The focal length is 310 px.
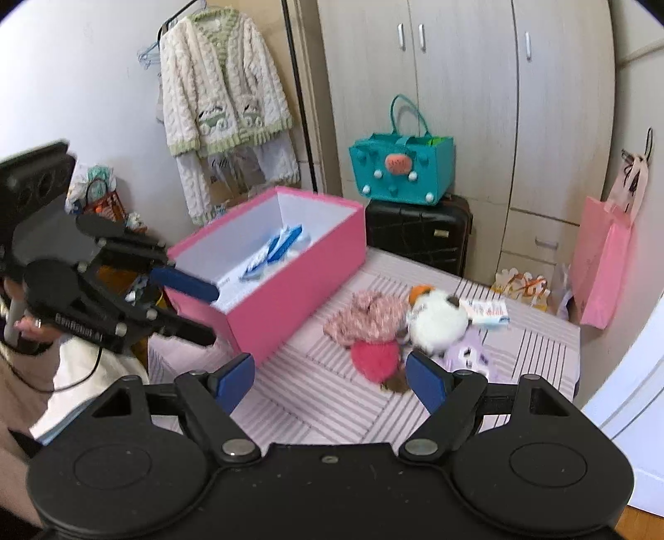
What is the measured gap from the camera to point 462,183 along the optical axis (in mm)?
1011

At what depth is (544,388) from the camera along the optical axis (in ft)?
0.25

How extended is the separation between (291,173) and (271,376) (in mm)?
1289

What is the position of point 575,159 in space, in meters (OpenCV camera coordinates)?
(0.814, -0.425, 0.709)

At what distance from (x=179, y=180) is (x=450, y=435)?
6.375 ft

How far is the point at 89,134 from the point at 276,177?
1071 millimetres

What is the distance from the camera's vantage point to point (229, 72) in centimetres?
99.4

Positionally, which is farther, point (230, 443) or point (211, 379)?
point (211, 379)

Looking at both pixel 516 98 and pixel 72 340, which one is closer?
pixel 516 98

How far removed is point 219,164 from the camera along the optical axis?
1.63 metres

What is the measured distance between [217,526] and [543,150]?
1139 mm

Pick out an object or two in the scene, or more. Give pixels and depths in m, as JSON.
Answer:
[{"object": "black suitcase", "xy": [419, 232], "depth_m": 0.977}, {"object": "cardigan", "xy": [224, 95], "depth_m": 1.020}]

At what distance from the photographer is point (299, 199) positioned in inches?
21.93

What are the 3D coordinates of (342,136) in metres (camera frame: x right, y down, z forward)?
(0.054, -0.612, 1.143)

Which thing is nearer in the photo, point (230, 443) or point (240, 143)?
point (230, 443)

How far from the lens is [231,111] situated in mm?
1066

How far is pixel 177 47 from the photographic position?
0.80m

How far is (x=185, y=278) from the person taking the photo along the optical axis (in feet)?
0.76
